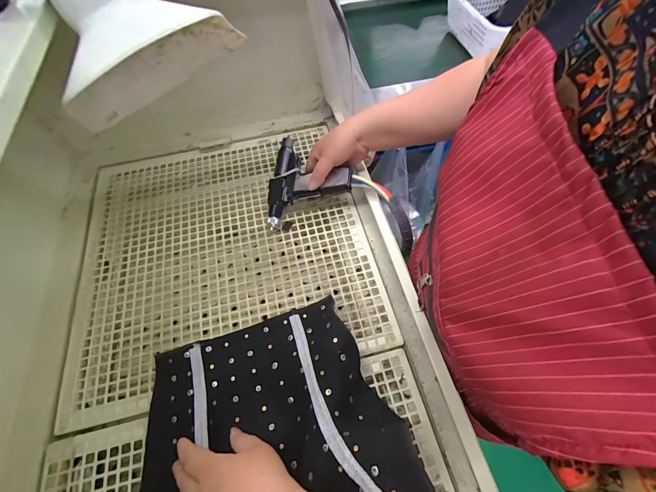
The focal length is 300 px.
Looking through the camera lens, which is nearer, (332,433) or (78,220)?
(332,433)

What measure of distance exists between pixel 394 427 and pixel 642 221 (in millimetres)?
247

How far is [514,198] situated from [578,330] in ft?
0.29

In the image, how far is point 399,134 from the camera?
0.42 metres

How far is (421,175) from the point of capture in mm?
861

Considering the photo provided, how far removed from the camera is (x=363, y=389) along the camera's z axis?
36.8cm

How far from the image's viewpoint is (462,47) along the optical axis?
834 mm

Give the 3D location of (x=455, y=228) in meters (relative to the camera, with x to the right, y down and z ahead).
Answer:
(0.104, -0.015, 0.242)

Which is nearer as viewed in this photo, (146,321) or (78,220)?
(146,321)

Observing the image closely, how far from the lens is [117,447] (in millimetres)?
349

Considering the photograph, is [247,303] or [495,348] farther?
[247,303]

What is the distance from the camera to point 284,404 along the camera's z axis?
359 mm

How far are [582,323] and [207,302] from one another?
414 millimetres

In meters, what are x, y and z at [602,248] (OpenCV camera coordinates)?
(0.136, 0.001, 0.147)

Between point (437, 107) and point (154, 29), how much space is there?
1.109 ft

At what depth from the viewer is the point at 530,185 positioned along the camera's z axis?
0.625ft

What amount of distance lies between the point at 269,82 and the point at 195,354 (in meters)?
0.51

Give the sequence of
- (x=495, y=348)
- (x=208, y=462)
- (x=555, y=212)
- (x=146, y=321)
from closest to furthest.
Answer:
(x=555, y=212), (x=495, y=348), (x=208, y=462), (x=146, y=321)

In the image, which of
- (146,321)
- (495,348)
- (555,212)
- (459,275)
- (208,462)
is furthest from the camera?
(146,321)

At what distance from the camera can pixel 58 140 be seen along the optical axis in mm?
545

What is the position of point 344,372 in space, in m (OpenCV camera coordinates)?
(0.019, 0.147, 0.345)

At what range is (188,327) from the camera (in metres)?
0.41

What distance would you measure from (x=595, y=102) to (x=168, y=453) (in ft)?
1.62
